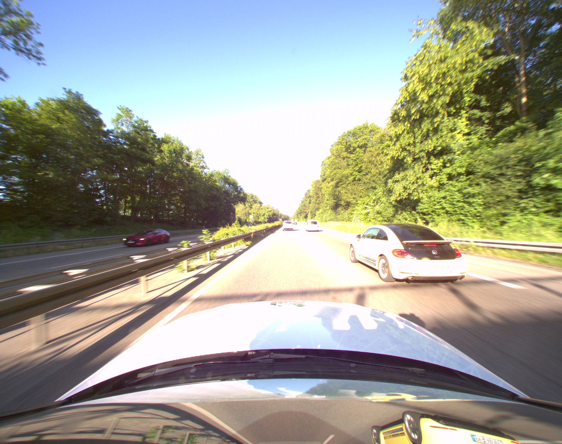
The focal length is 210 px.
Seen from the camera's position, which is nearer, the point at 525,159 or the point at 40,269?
the point at 40,269

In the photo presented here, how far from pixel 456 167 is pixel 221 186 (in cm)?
5166

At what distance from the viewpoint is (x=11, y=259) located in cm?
1160

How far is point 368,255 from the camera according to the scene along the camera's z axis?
21.4 feet

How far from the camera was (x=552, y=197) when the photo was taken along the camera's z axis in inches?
363

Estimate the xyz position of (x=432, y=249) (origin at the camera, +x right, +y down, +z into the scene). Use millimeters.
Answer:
(2898, 564, 4145)

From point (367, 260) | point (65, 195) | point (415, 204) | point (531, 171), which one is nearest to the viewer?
point (367, 260)

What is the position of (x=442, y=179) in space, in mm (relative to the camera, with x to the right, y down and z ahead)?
(12213, -3182, 16269)

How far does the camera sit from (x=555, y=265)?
6.55 m

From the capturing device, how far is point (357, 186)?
40109mm

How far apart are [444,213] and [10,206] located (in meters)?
35.0

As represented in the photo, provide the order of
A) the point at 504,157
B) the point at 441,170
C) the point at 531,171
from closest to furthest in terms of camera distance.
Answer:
the point at 531,171 → the point at 504,157 → the point at 441,170

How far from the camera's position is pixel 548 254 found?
7.01m

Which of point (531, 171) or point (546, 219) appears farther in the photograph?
point (531, 171)

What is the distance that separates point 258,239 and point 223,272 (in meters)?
11.1

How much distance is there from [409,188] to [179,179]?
33.7 m

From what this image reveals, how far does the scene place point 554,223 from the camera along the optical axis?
29.4 ft

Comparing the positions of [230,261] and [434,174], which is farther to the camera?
[434,174]

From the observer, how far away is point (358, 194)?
1388 inches

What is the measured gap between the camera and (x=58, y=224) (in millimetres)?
19076

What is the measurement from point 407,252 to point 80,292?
571cm

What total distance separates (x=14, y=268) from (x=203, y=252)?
9118 millimetres

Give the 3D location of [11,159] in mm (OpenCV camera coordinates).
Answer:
(-23295, -5126, 17930)
